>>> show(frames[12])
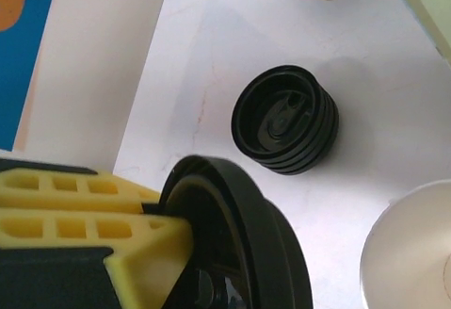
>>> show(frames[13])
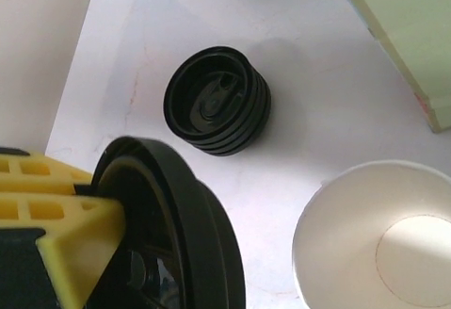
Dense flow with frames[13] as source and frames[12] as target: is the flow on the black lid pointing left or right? right
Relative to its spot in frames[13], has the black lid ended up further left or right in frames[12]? right
